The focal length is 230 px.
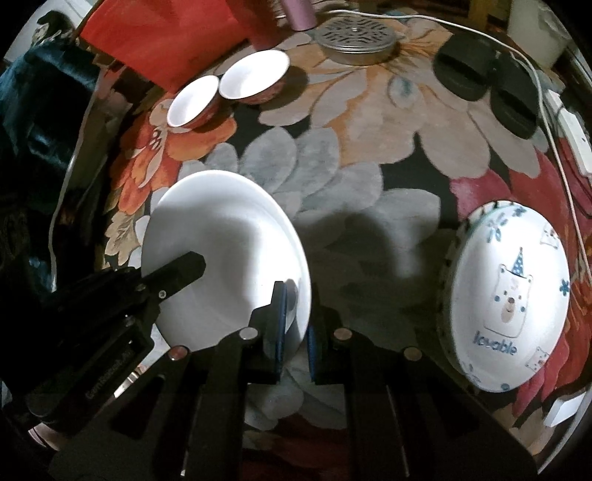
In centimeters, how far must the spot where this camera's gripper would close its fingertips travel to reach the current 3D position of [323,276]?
12.1

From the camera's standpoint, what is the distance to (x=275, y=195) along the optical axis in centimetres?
27.9

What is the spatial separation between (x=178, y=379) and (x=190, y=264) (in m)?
0.089

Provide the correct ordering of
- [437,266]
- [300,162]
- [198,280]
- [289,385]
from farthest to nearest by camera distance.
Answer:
[300,162], [289,385], [437,266], [198,280]

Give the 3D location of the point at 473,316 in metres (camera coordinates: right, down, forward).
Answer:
(0.194, 0.087, 0.174)

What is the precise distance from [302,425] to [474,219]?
1.006ft

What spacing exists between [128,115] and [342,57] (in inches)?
23.42

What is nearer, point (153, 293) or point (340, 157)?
point (153, 293)

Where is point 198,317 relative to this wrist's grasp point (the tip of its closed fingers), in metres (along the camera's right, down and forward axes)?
(-0.062, 0.017, 0.004)

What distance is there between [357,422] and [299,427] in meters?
0.260

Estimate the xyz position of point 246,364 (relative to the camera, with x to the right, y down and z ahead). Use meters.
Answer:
(-0.016, 0.043, 0.067)

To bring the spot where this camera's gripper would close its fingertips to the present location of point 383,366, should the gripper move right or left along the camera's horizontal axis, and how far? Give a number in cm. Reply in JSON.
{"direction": "right", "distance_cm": 3.1}

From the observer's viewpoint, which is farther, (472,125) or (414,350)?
(472,125)

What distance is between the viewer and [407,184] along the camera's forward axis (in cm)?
23.3

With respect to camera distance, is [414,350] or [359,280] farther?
[359,280]

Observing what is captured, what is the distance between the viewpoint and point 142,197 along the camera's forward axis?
1.195 feet

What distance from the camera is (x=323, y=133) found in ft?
0.903

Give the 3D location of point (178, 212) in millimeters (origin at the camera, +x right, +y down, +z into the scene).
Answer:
(-67, -13, 122)

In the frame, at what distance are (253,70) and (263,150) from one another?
157mm

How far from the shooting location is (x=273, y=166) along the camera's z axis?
288 mm

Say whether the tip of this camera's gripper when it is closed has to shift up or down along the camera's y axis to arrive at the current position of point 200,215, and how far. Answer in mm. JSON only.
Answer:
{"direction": "up", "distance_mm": 49}

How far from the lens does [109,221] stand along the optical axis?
39.6 centimetres

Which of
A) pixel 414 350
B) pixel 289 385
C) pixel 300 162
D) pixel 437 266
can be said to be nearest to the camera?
pixel 414 350

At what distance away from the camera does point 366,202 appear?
24.5 centimetres

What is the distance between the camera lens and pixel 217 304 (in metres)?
0.141

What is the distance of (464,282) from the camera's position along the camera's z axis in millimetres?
173

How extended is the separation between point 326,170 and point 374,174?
5.8 cm
